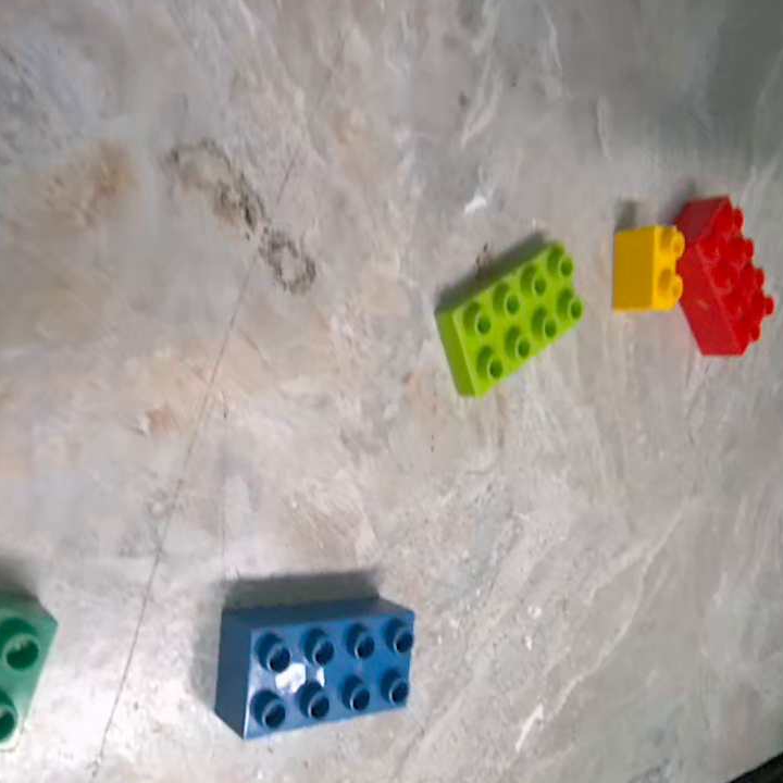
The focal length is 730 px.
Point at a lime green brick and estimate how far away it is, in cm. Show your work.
Pixel: (505, 323)
Opposite edges: (486, 282), (535, 354)
Apparent size = sqrt((535 - 486)^2 + (354 - 282)^2) = 87 px
Physical size ≈ 3.2 cm
Distance from the camera = focal length * physical size / apparent size = 730 * 3.2 / 87 = 26.9 cm
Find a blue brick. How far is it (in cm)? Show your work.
Pixel: (317, 662)
Opposite edges: (218, 676), (410, 658)
Apparent size = sqrt((410 - 218)^2 + (676 - 658)^2) = 193 px
Physical size ≈ 6.4 cm
Distance from the camera = focal length * physical size / apparent size = 730 * 6.4 / 193 = 24.2 cm
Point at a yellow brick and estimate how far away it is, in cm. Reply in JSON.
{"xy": [649, 250], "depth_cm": 30.1}
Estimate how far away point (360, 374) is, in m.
0.245
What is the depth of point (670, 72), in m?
0.315
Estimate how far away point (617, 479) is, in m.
0.329
